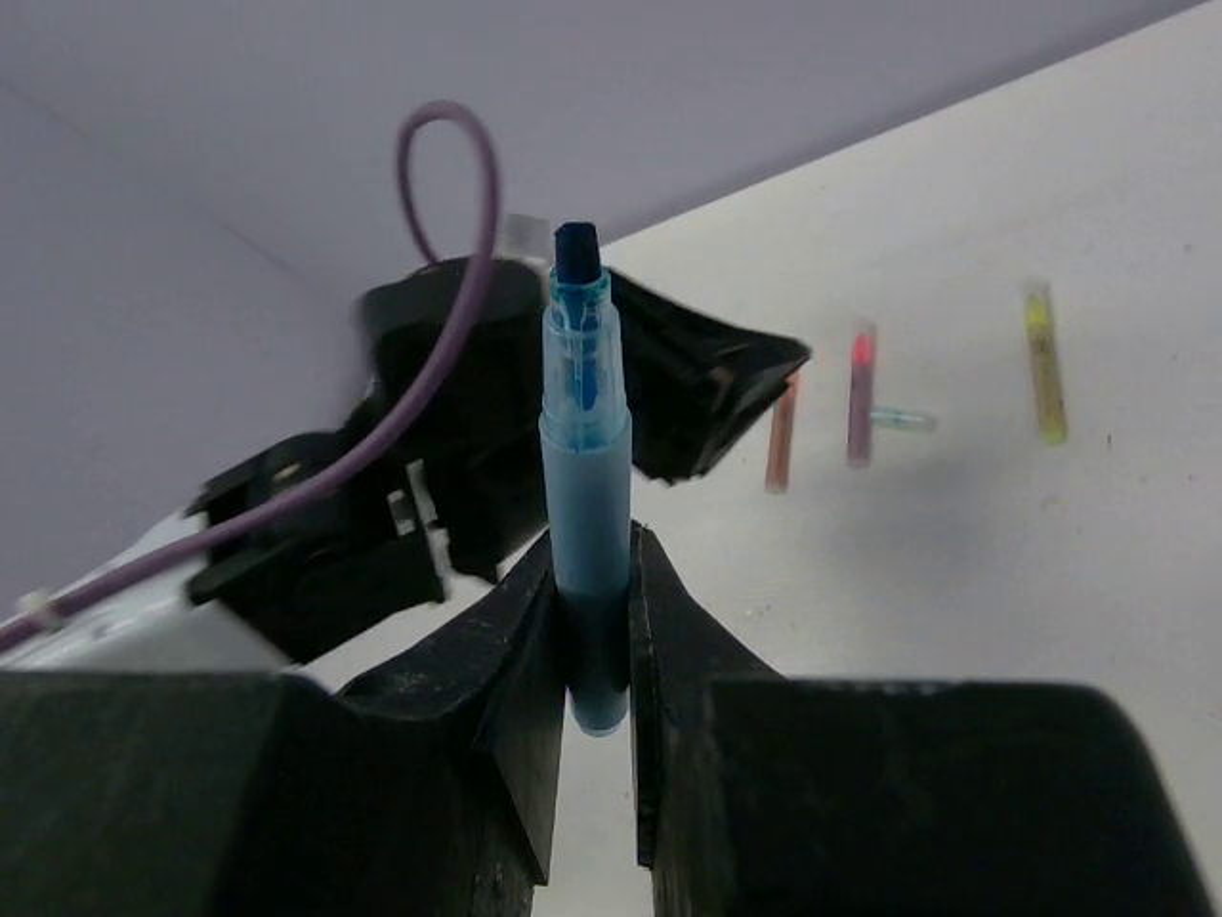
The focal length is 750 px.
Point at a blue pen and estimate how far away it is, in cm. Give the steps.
Location: (583, 421)
Edge pixels: (545, 479), (629, 479)
Size in the image = 629 − 545 = 84 px
True size ≈ 1.1 cm
Depth = focal length × true size / size in the image = 750 × 1.1 / 84 = 9.8 cm
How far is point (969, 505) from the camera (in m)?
0.452
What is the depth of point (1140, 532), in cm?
39.2
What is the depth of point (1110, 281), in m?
0.459
